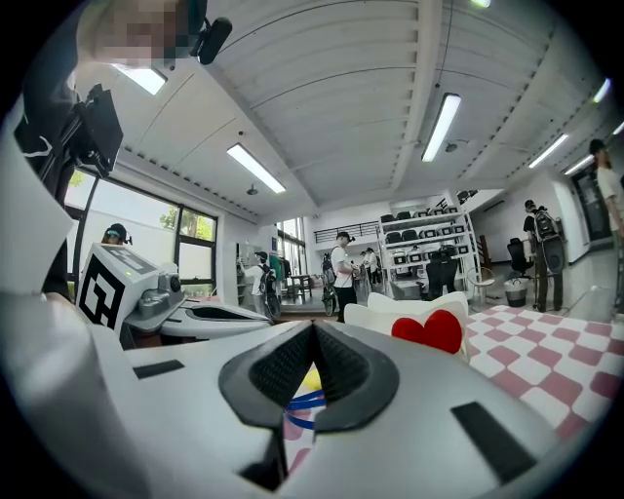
Operator: Is the spot at (330, 229) or the spot at (347, 187) the nearer one?
Robot: the spot at (347, 187)
Operator: how far apart the spot at (204, 256) and the spot at (347, 187)
(Unit: centimetres) Round it. Spell it out.
Robot: three hundred seventy-one centimetres
Operator: How far into the scene is the spot at (450, 233), counting from the camera, in centimetres? Round it. Spell it out.
Robot: two hundred forty centimetres
Operator: what depth is the spot at (259, 228) at
(Unit: centimetres) Round it. Spell it out.
Robot: four hundred fifty-one centimetres
